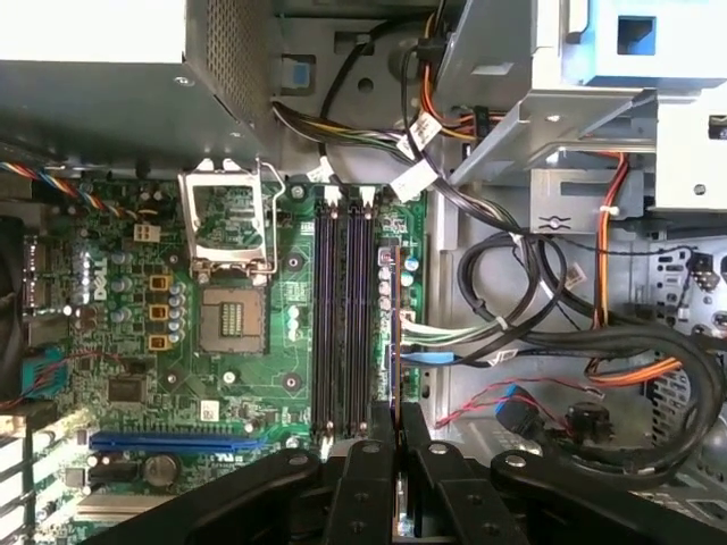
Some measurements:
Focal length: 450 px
### Next: the point at (629, 65) or the point at (47, 117), which is closer to the camera?
1) the point at (629, 65) 2) the point at (47, 117)
1

### Next: the point at (645, 159) or the point at (608, 360), which is closer to the camera?
1) the point at (608, 360) 2) the point at (645, 159)
2

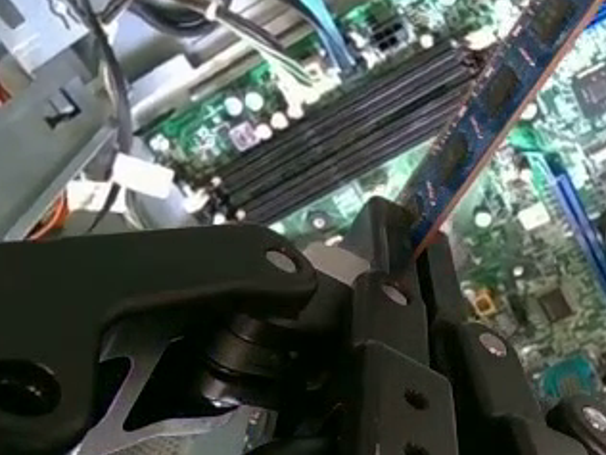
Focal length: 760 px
### Next: the point at (549, 160) or the point at (300, 308), which is closer to the camera?
1) the point at (300, 308) 2) the point at (549, 160)
1

### Next: the point at (564, 121) or the point at (273, 277), which is closer to the camera?
1) the point at (273, 277) 2) the point at (564, 121)
1

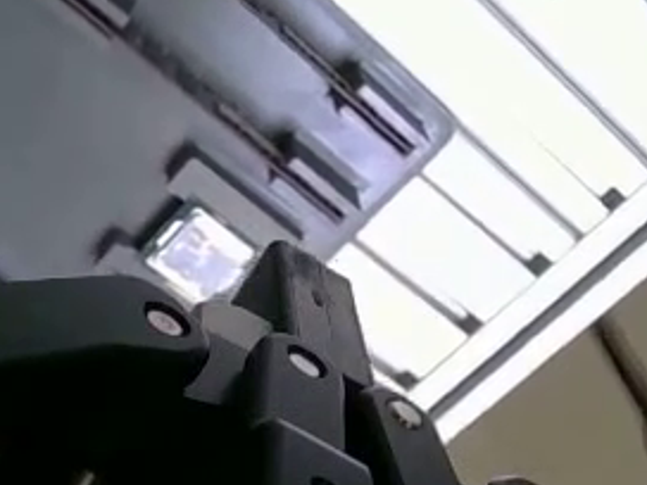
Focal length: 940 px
### Next: the point at (122, 122) or the point at (607, 414), which is closer to the camera?
1) the point at (122, 122) 2) the point at (607, 414)
1

### Next: the point at (443, 241) or the point at (58, 334), which is closer to the camera?
1) the point at (58, 334) 2) the point at (443, 241)
1

